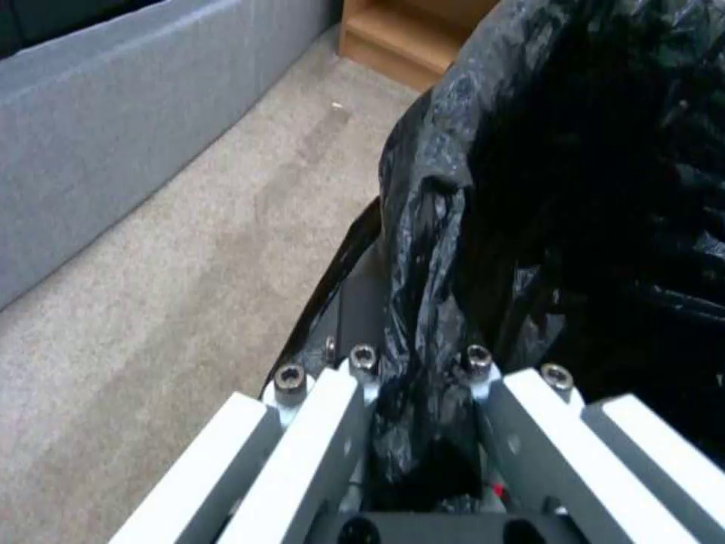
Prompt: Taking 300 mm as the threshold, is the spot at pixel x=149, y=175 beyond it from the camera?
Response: Yes

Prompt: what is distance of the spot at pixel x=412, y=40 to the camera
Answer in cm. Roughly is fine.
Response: Maybe 95 cm.

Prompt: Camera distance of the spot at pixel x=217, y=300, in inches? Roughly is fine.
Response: That's 19 in.

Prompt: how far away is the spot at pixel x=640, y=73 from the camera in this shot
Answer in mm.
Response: Somewhere near 152 mm.

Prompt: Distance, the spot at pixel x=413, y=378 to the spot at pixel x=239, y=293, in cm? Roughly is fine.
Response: That's roughly 44 cm.

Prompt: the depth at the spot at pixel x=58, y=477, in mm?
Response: Depth: 348 mm.

